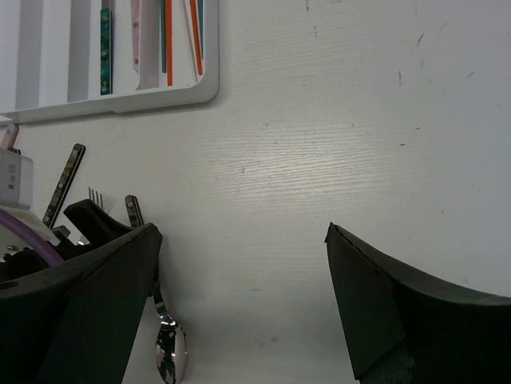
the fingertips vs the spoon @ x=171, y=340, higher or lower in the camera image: Higher.
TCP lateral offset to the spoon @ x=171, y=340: Left: 0.084 m.
